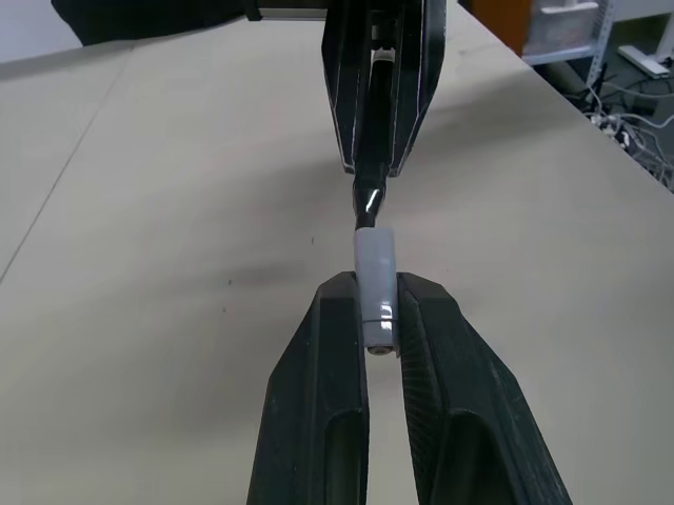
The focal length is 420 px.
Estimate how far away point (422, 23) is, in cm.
12.2
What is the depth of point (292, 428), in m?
0.059
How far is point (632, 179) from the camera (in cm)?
23.4
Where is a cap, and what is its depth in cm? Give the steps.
Pixel: (376, 278)
Opposite edges: (372, 227), (381, 354)
Size in the image = sqrt((381 - 372)^2 + (354 - 227)^2) = 127 px
Real size: about 2.9 cm
Depth = focal length * real size / size in the image = 420 * 2.9 / 127 = 9.6 cm
